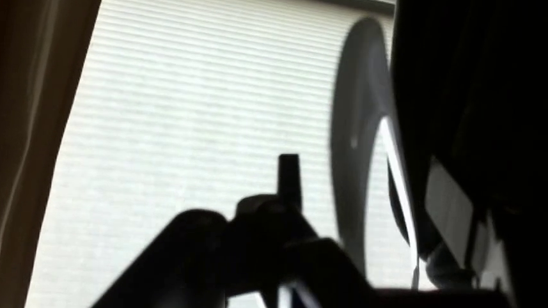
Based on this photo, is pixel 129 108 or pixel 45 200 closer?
pixel 45 200

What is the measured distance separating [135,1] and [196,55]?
200 mm

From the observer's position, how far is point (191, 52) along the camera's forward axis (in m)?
1.197

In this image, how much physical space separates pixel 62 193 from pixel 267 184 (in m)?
0.482

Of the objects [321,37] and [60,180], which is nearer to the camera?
[60,180]

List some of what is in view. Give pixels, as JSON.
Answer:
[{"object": "hanger", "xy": [353, 140]}]

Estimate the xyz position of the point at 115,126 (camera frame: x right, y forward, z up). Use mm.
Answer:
(-380, 1129, 67)

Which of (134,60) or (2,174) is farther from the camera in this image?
(134,60)

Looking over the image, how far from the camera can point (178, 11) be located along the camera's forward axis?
1.200m

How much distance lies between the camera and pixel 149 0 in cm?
118.3

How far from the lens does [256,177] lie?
119.7 cm

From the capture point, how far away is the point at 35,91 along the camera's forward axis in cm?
92.0

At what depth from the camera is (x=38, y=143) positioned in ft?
3.132

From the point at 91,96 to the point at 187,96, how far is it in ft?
0.744

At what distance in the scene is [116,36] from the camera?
45.40 inches

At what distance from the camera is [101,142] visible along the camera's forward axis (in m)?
1.117

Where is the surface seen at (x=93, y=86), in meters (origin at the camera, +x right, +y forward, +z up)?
(-0.433, 1.126, 0.162)

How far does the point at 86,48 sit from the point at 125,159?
0.887 ft
